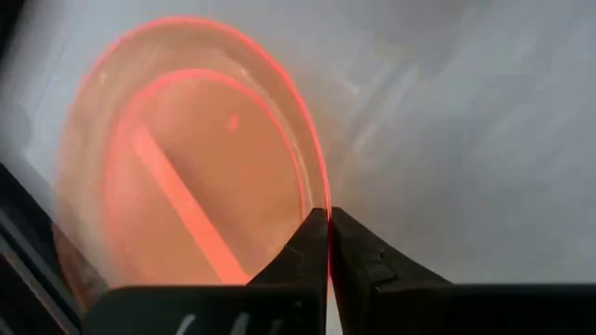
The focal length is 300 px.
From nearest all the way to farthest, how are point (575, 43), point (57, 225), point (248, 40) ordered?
point (575, 43) < point (248, 40) < point (57, 225)

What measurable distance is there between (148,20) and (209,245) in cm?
11.3

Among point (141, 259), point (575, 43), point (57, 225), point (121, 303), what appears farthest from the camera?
point (57, 225)

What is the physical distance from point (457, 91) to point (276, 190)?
79 millimetres

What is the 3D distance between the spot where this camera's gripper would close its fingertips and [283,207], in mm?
27

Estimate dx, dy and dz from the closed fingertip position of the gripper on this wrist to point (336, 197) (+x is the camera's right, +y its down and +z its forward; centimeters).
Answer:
(0.4, -0.8, 1.1)

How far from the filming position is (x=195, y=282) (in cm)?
14.9

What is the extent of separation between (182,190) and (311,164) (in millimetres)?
68

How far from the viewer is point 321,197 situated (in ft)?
0.405

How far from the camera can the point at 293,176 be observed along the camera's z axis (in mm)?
127

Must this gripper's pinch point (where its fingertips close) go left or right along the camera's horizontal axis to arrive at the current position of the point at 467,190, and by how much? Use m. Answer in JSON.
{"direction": "right", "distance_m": 0.048}

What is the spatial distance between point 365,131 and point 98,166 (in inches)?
5.91

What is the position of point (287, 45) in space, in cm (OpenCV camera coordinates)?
(-0.5, -5.1, 12.1)

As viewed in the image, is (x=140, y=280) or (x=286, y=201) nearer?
(x=286, y=201)

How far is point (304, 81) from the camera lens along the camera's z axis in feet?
0.397

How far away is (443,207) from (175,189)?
0.121m

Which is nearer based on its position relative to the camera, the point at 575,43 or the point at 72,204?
the point at 575,43

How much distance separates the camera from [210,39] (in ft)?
0.443

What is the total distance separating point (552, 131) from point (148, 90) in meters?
0.169

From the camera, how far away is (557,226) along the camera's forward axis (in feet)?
0.318

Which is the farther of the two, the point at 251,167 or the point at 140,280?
the point at 140,280

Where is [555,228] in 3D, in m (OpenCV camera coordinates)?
(0.083, 0.019, 0.097)

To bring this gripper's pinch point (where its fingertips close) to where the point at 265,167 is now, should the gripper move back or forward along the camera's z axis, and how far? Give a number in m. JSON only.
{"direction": "forward", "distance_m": 0.022}

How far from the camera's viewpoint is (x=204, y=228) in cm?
14.5

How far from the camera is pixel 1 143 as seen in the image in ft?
0.652

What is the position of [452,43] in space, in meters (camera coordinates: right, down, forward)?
(0.052, -0.044, 0.103)

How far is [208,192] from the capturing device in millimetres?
143
